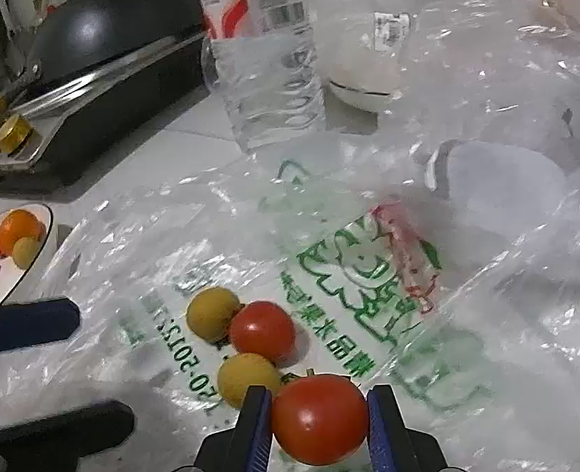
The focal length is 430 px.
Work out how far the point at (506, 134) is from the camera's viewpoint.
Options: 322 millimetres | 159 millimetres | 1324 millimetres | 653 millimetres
159 millimetres
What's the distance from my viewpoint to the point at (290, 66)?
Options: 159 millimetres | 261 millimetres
261 millimetres
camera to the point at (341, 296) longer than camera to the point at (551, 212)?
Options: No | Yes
Yes
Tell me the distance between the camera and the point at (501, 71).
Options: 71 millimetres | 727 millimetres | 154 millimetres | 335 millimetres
154 millimetres
